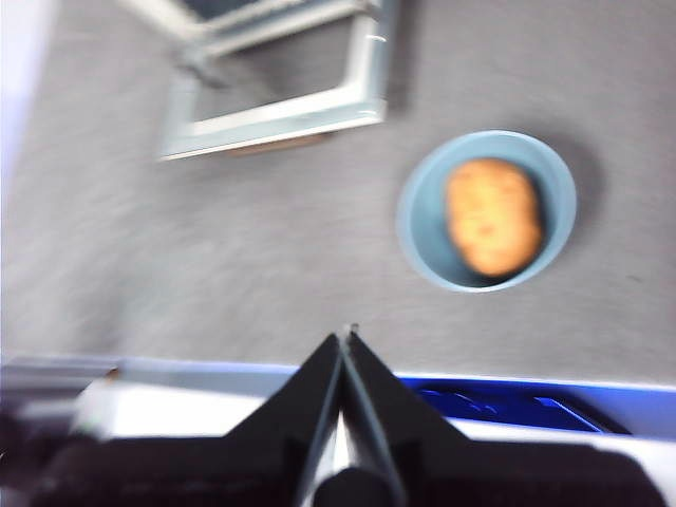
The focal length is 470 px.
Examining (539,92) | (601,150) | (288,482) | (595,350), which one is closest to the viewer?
(288,482)

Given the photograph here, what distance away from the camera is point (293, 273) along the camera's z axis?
0.49m

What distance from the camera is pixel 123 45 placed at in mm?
756

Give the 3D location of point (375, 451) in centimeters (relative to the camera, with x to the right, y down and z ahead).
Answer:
(0.5, 3.5, 8.5)

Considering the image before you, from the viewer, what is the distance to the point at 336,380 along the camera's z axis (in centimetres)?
10.6

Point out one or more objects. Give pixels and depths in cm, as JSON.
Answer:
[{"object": "bowl", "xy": [486, 209], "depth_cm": 33.5}]

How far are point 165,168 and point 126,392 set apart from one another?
288 millimetres

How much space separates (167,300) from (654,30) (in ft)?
1.79

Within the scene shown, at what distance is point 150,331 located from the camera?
57.9cm

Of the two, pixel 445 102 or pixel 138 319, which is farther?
pixel 138 319

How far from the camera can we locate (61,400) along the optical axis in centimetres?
62.4

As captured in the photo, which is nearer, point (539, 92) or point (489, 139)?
point (489, 139)

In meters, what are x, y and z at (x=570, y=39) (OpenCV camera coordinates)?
(0.184, -0.174, 0.393)

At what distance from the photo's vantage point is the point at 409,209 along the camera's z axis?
14.90 inches

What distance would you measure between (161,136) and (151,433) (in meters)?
0.38

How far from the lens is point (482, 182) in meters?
0.34

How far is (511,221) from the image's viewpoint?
331mm

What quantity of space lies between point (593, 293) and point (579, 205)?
0.07m
